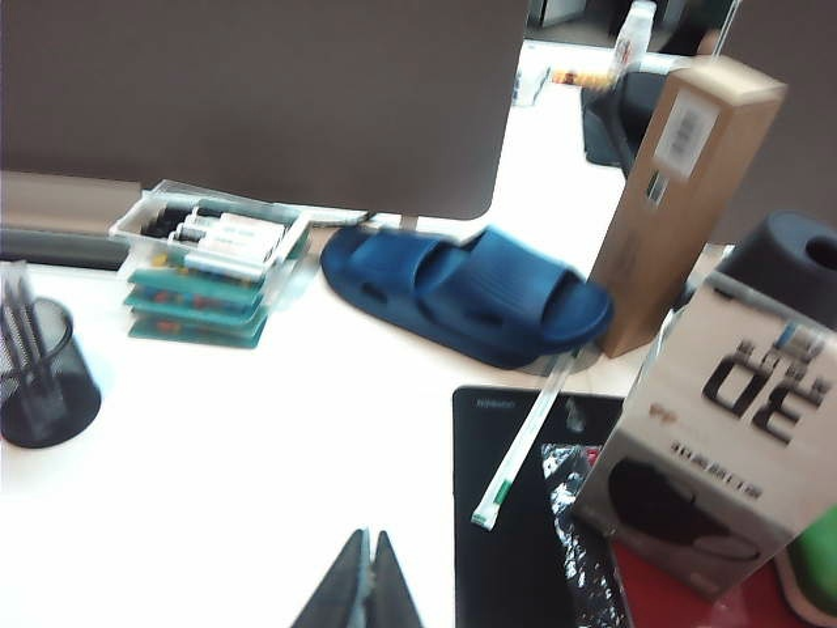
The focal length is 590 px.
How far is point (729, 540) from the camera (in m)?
0.397
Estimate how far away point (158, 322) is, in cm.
61.2
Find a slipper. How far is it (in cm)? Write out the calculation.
Location: (506, 306)
Edges: (441, 344), (489, 229)
Size in pixels = sqrt((489 - 441)^2 + (344 - 229)^2) = 125 px
True size ≈ 12.9 cm
Depth = focal length * true size / size in pixels = 590 * 12.9 / 125 = 60.9 cm
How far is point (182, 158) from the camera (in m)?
0.714
